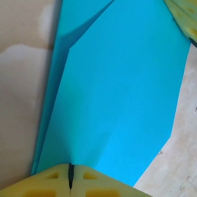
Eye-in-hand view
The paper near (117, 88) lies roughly 4 centimetres from the fingertips.
